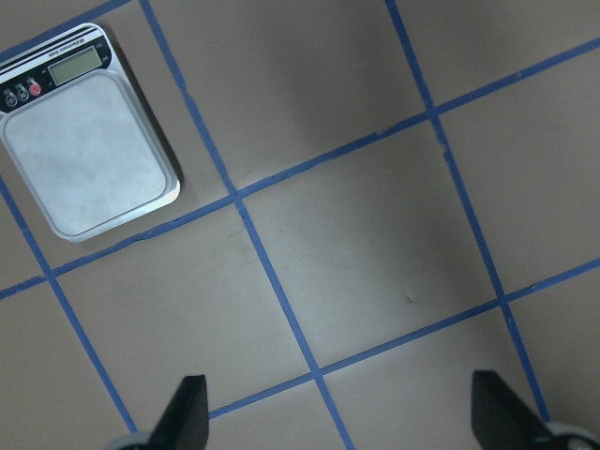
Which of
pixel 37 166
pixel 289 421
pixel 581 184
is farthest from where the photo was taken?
pixel 289 421

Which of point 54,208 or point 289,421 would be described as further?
point 289,421

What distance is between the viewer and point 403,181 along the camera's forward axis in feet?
1.615

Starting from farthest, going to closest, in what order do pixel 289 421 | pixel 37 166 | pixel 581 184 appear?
pixel 289 421 → pixel 581 184 → pixel 37 166

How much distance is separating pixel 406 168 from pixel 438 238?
0.295 ft

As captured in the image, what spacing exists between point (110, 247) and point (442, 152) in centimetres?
39.4

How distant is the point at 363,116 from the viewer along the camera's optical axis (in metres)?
0.480

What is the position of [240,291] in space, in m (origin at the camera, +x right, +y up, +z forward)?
(-0.073, -0.076, 0.513)

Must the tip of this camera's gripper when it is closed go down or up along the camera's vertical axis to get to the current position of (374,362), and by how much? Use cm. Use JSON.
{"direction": "down", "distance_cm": 10.7}

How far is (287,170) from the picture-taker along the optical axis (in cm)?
49.0

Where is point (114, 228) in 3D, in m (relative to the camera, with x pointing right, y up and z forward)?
(-0.215, -0.002, 0.499)

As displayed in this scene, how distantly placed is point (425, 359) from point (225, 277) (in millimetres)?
260

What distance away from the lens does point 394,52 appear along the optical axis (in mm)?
469

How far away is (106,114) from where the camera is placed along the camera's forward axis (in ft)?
1.456

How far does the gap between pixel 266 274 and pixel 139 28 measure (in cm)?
30.2

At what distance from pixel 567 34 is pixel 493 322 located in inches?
13.03

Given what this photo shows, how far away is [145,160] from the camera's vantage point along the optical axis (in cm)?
45.1

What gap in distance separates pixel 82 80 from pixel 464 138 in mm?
408

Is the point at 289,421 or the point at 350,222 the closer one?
the point at 350,222

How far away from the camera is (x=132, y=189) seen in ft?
1.492

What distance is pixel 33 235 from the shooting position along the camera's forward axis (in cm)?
50.1

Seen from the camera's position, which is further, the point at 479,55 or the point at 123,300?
the point at 123,300

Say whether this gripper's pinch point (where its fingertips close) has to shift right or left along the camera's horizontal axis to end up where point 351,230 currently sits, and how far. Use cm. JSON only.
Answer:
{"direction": "right", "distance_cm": 4.4}

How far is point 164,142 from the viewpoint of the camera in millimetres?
484

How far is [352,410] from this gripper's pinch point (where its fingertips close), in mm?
417

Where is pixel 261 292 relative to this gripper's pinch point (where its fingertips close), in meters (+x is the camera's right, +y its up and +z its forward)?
(-0.061, -0.020, 0.353)

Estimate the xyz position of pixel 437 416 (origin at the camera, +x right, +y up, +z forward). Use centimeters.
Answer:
(16.7, -23.6, 53.9)
